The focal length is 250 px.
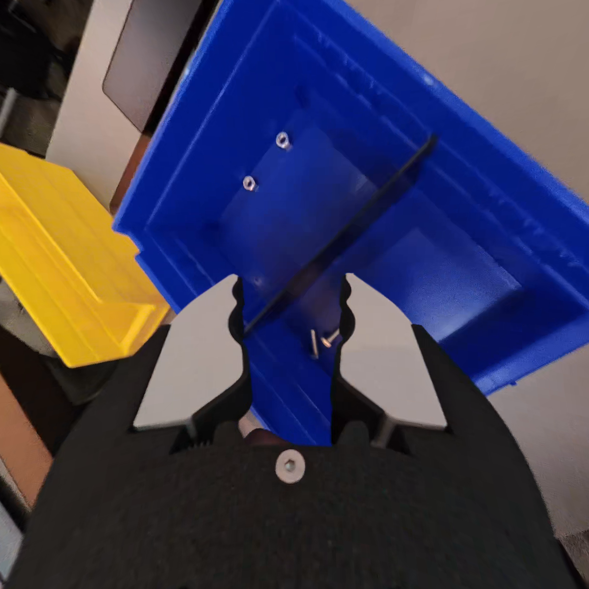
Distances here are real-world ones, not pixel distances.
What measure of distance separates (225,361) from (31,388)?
418 millimetres

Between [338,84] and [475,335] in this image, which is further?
[475,335]

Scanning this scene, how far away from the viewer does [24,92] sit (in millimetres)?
1424

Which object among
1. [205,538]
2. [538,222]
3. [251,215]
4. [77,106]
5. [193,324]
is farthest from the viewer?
[77,106]

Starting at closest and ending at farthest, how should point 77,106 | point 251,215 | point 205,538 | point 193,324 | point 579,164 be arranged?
point 205,538, point 193,324, point 579,164, point 251,215, point 77,106

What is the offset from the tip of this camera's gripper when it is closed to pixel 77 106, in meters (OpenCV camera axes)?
(-0.308, -0.259, 0.209)

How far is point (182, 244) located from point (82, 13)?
78.53 inches

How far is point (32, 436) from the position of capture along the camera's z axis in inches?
10.94

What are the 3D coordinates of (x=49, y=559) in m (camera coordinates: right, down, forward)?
(-0.041, 0.044, 0.041)

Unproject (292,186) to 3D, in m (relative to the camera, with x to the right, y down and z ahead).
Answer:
(-0.002, -0.110, 0.251)

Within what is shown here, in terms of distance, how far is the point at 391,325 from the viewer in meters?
0.091

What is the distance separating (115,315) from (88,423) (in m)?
0.338

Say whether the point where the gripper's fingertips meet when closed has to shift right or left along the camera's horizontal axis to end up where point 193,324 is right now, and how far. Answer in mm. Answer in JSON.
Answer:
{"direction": "left", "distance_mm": 36}

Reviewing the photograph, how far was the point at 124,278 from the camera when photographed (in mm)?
273

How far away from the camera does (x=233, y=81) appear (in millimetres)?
183

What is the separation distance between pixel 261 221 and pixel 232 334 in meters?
0.205

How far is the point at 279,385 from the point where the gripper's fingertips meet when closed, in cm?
11.2

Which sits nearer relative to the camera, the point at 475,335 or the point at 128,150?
the point at 475,335

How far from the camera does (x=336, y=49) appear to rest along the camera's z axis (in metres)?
0.152

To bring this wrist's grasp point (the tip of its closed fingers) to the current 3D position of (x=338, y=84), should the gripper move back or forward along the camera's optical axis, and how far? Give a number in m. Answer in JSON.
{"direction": "forward", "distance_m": 0.039}

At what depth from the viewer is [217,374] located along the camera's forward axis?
0.072 meters

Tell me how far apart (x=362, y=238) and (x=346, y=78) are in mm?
118

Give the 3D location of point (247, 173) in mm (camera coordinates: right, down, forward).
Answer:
(-50, -128, 260)

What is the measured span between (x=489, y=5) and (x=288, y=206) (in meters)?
0.203

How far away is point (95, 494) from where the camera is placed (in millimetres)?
48

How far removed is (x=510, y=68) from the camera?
180mm

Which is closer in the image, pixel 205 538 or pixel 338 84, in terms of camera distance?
pixel 205 538
